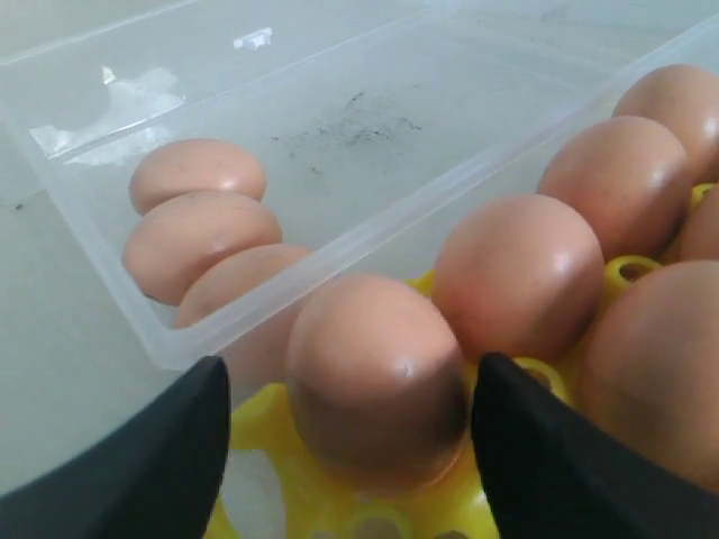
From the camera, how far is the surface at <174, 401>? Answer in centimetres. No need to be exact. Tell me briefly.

Around 9cm.

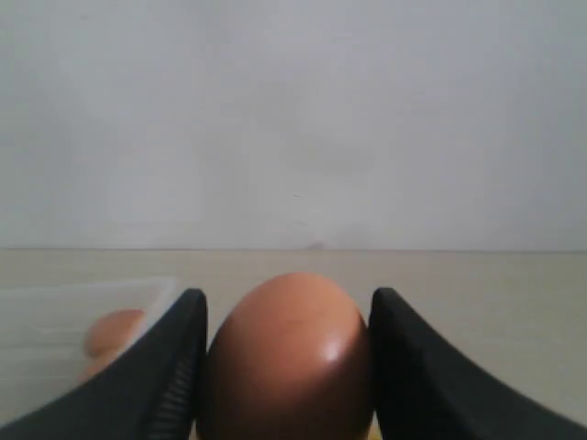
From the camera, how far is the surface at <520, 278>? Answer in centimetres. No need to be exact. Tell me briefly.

Around 39cm.

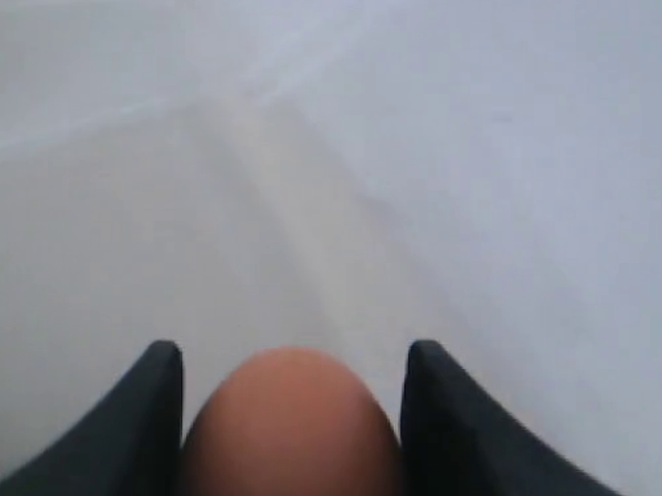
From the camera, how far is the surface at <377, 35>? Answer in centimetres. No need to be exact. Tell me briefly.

Around 24cm.

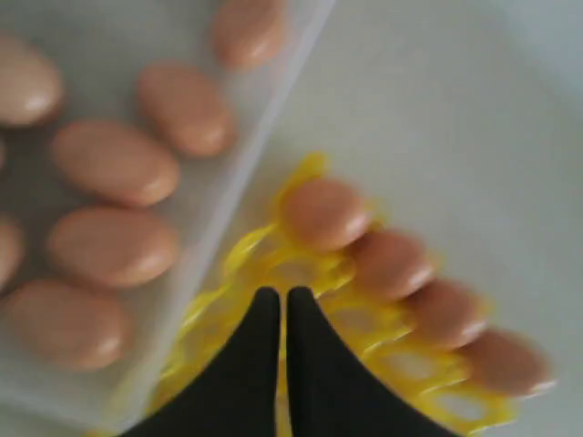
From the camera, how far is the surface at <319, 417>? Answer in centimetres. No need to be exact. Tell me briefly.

Around 6cm.

